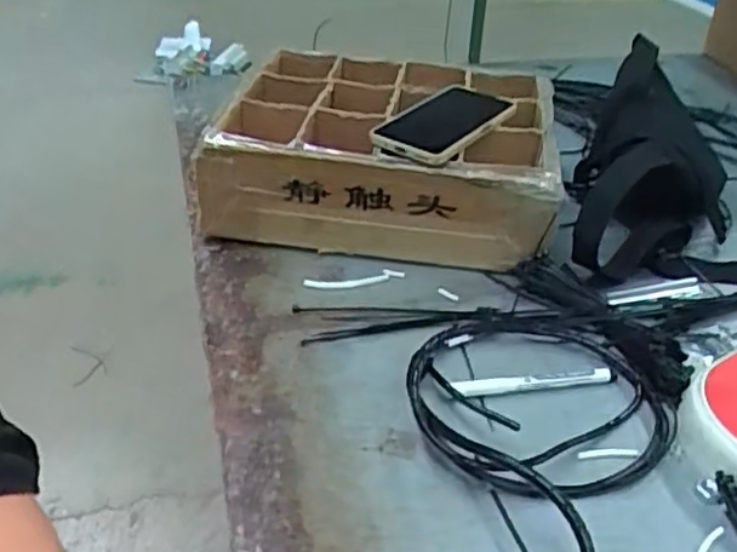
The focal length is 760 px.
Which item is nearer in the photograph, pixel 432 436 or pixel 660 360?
pixel 432 436

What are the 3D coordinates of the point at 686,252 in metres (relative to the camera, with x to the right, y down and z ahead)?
(0.324, -0.024, 0.769)

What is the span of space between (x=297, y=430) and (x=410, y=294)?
0.632ft

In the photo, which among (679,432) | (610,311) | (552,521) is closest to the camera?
(552,521)

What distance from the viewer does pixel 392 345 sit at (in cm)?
61.8

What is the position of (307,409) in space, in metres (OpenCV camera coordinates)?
(-0.044, 0.097, 0.550)

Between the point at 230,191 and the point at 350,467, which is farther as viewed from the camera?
the point at 230,191

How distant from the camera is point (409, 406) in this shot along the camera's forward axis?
553mm

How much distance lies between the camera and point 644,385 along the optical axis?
594 millimetres

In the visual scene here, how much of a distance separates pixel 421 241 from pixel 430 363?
0.17 m

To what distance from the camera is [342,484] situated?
1.632 feet

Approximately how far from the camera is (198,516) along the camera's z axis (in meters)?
1.15

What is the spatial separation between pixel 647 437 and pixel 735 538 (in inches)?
3.53

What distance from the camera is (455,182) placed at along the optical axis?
669 mm

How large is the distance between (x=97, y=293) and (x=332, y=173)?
1141 millimetres

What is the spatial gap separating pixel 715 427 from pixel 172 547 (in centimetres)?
86.3

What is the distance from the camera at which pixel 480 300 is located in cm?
67.5

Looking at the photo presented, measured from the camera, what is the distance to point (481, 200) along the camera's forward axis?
67.8 centimetres

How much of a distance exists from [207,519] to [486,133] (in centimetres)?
74.4

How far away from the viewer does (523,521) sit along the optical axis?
1.604 ft

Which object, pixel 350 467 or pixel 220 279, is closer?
pixel 350 467

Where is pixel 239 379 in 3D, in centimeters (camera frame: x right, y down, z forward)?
(-9.9, 7.9, 58.0)

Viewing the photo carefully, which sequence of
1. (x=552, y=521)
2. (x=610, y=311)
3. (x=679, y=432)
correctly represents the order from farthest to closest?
(x=610, y=311)
(x=679, y=432)
(x=552, y=521)
